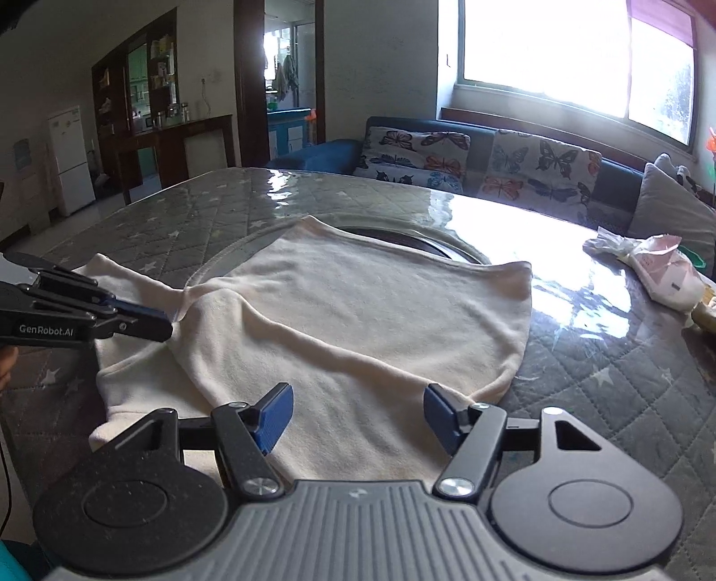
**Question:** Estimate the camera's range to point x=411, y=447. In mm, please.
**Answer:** 164 millimeters

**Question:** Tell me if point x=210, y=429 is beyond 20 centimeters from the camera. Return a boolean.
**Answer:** false

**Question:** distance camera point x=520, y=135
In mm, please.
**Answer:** 1417 millimeters

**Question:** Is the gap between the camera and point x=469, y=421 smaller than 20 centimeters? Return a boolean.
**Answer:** true

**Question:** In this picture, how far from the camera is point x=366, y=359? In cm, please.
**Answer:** 21 centimeters

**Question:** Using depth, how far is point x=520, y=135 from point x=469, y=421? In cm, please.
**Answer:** 182 centimeters

